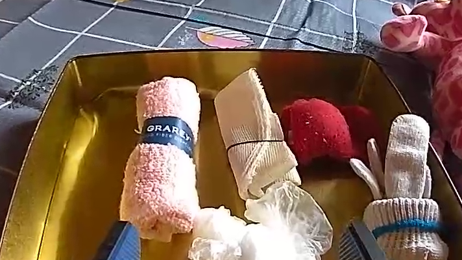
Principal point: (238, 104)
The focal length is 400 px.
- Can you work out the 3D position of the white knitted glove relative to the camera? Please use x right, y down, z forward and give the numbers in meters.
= (0.111, 0.044, 0.241)
